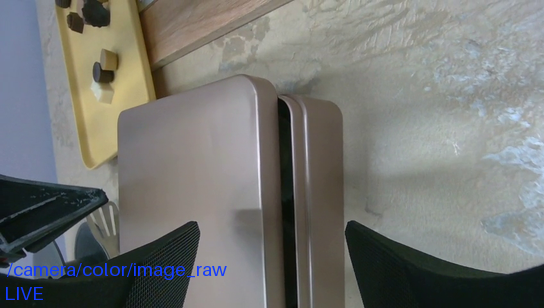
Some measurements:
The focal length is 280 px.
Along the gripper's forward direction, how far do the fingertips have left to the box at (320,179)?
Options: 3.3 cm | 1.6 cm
3.3 cm
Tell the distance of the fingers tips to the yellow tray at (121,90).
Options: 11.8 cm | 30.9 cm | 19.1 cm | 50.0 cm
30.9 cm
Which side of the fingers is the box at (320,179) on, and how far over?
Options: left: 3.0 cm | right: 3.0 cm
right: 3.0 cm
